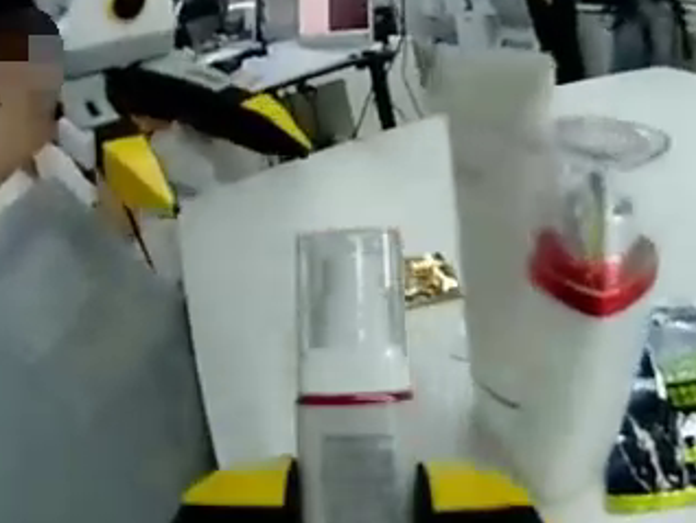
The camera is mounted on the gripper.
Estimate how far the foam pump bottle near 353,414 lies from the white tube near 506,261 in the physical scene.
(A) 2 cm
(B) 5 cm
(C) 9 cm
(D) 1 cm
(C)
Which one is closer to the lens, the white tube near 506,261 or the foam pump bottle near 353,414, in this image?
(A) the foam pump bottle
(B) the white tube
(A)
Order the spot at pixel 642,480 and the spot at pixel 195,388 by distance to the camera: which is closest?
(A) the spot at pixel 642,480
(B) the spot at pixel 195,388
(A)
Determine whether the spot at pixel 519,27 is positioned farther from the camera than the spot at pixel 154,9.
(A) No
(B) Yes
(B)
